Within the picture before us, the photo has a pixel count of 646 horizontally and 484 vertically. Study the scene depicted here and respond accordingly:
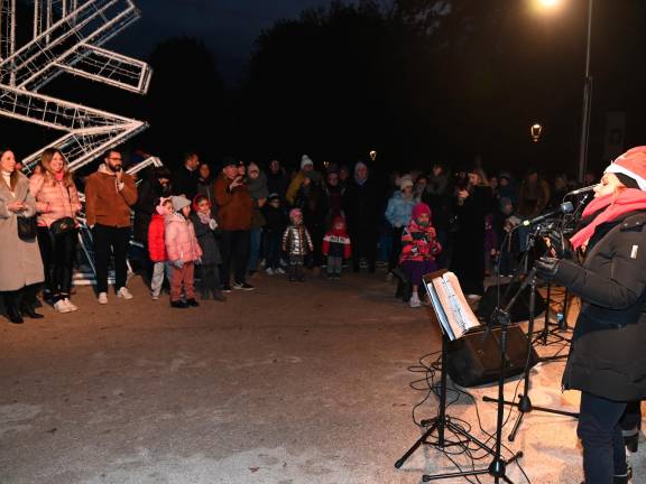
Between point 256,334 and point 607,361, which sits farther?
point 256,334

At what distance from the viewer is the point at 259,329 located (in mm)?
7423

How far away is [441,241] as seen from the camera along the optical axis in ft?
34.1

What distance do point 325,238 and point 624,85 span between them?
673 inches

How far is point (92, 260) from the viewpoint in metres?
9.99

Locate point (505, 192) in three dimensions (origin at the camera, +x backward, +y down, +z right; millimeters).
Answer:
(-13275, -1105, 4043)

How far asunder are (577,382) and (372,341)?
152 inches

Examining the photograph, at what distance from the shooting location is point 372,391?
543 centimetres

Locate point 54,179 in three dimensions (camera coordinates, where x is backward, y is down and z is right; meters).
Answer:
(-8.02, -0.82, -3.52)

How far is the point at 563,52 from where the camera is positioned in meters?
22.8

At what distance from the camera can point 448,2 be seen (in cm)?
2710

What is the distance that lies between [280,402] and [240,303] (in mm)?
3811

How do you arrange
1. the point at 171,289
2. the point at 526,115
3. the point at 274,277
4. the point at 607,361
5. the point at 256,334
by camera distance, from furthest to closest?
the point at 526,115, the point at 274,277, the point at 171,289, the point at 256,334, the point at 607,361

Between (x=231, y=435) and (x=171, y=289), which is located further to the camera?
(x=171, y=289)

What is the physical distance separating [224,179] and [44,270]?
9.54 feet

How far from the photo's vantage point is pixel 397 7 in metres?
30.9

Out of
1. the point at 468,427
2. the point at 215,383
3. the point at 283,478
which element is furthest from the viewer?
the point at 215,383

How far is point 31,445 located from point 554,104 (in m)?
23.2

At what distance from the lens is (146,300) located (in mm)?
8833

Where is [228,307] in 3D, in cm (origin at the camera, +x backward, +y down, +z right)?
(-855, 93, -133)

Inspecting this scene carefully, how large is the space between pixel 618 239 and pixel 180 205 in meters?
6.42

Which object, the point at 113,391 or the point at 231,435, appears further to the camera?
the point at 113,391

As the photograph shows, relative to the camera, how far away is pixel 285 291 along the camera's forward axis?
31.9 feet
